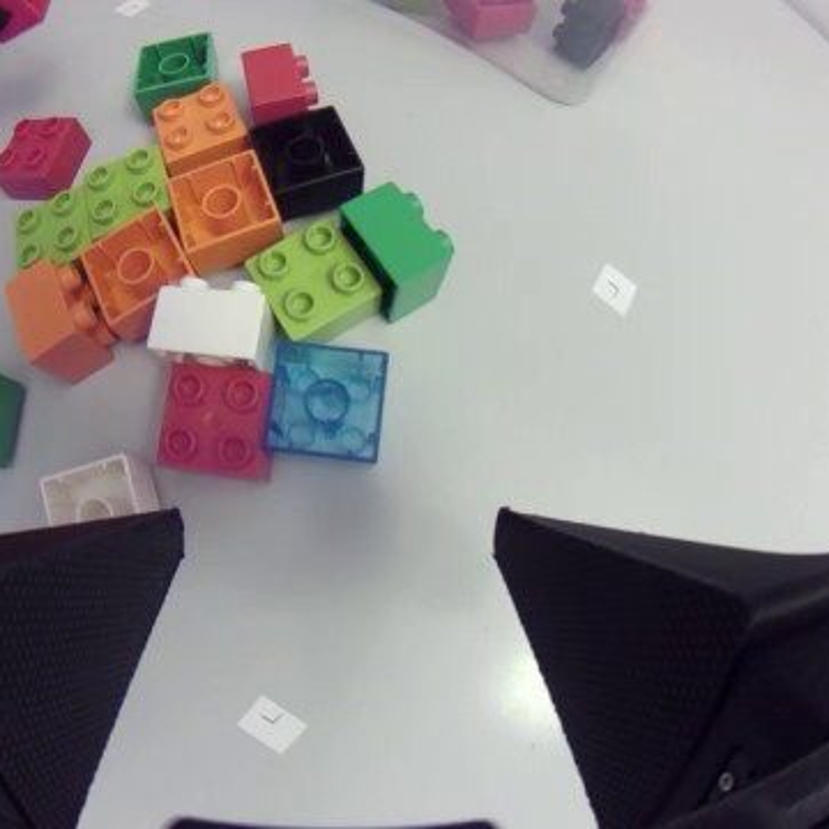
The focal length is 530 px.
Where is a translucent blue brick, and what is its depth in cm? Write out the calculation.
Location: (328, 394)
Endpoints: (273, 394), (380, 408)
Size in the image = sqrt((380 - 273)**2 + (408 - 394)**2) = 108 px
True size ~ 3.0 cm
Depth = focal length * true size / size in the image = 530 * 3.0 / 108 = 14.7 cm
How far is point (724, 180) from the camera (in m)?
0.191
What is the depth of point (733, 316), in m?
0.175
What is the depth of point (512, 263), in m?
0.178
